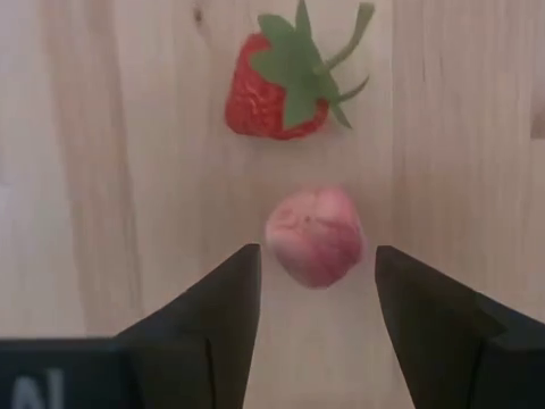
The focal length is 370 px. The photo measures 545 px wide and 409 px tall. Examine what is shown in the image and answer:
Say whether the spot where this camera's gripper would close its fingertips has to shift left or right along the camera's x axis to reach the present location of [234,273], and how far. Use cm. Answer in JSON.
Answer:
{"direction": "left", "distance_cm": 2.4}

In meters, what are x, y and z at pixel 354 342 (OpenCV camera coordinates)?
(0.031, 0.052, 0.136)

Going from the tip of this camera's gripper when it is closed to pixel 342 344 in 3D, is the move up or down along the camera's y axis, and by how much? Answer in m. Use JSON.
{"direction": "down", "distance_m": 0.034}

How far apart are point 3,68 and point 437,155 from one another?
0.523 feet

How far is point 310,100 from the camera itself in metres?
0.10

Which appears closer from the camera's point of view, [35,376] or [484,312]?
[35,376]

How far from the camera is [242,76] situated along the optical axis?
102mm

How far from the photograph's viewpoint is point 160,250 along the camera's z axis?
0.459 feet

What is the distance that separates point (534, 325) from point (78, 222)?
14.4 cm

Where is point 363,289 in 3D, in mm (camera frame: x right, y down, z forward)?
(34, 31, 134)

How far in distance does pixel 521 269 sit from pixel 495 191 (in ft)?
0.10

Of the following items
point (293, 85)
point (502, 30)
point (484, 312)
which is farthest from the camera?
point (502, 30)

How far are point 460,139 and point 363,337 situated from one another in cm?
8.0

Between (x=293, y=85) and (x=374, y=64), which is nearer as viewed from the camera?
(x=293, y=85)

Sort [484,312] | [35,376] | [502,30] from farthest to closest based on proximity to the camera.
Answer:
[502,30], [484,312], [35,376]

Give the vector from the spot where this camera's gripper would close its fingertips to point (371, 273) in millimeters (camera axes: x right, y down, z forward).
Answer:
(20, 7, 24)

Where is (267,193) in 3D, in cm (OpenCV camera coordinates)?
(-0.2, -0.4, 13.3)

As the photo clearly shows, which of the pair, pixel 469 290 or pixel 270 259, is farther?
pixel 270 259

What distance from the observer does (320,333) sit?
0.14m

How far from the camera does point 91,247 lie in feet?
0.47

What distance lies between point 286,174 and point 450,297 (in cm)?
7.4

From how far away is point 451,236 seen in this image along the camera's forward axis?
0.420 feet

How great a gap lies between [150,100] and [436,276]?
0.11 m

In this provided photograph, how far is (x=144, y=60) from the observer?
0.13m

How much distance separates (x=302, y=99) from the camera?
0.10 meters

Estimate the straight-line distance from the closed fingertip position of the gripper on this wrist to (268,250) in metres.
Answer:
0.03

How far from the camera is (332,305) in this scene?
13.5 centimetres
